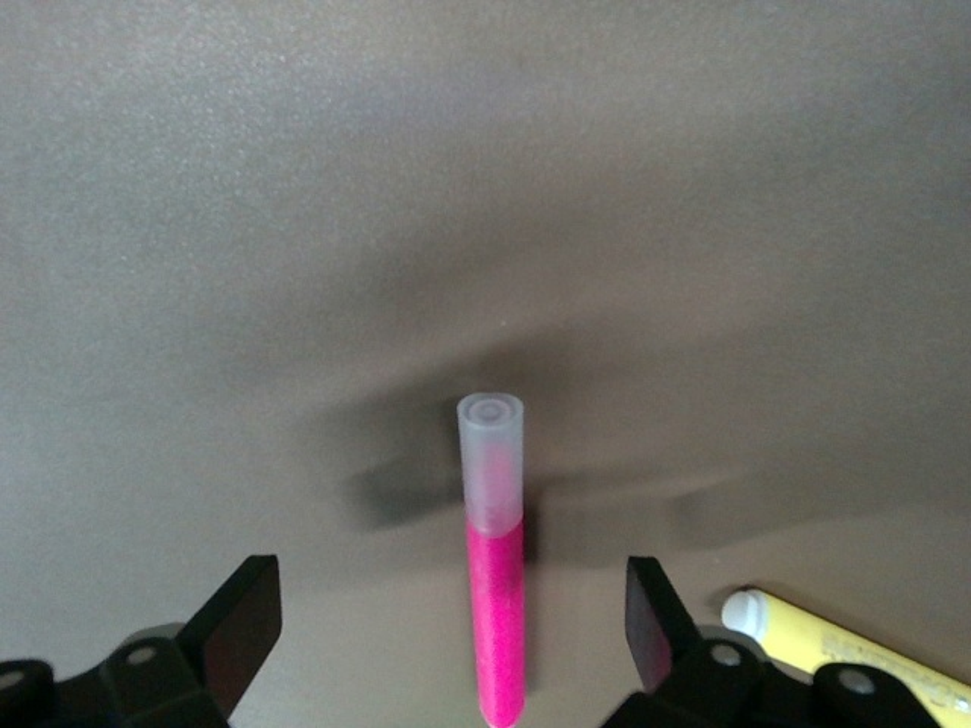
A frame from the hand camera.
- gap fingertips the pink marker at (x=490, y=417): 5.6 cm
